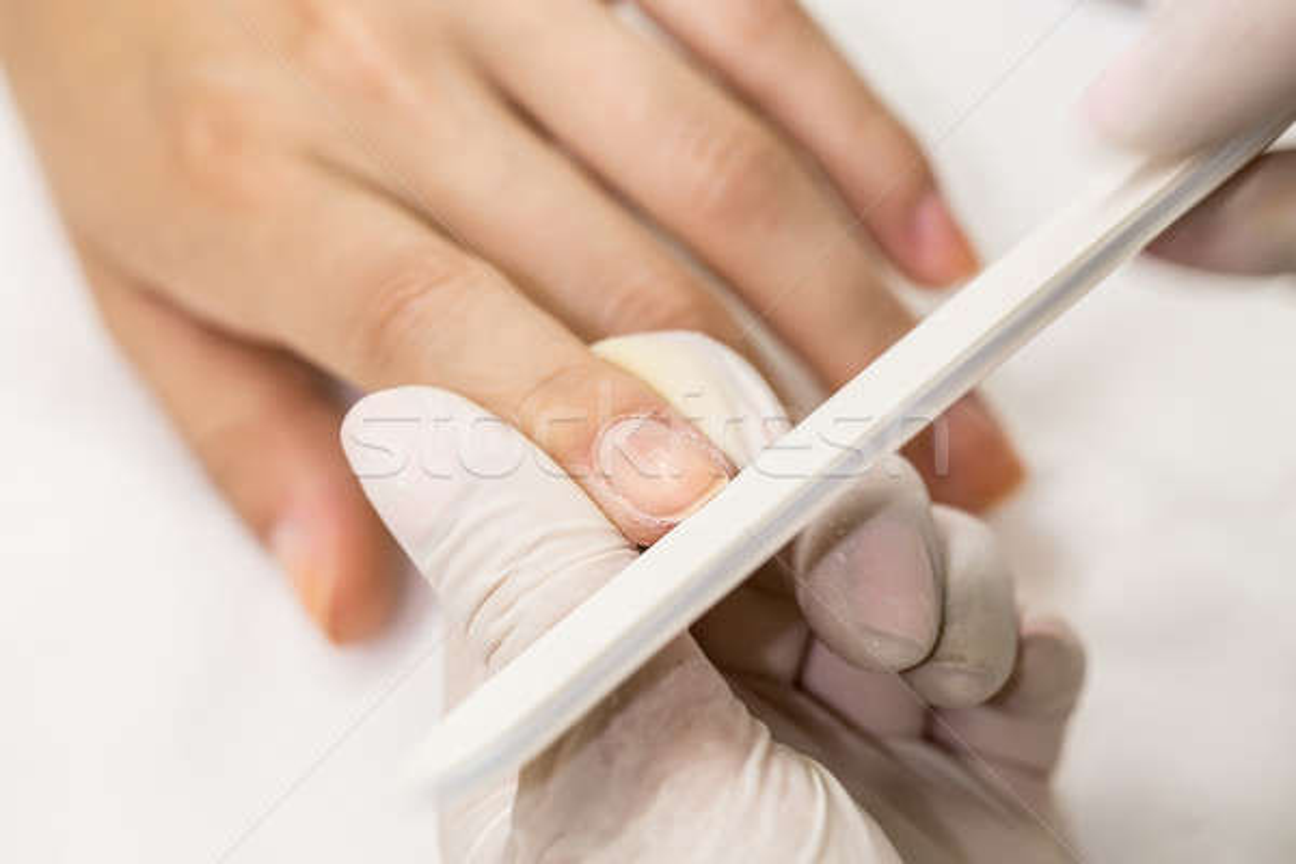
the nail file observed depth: 22.0 cm
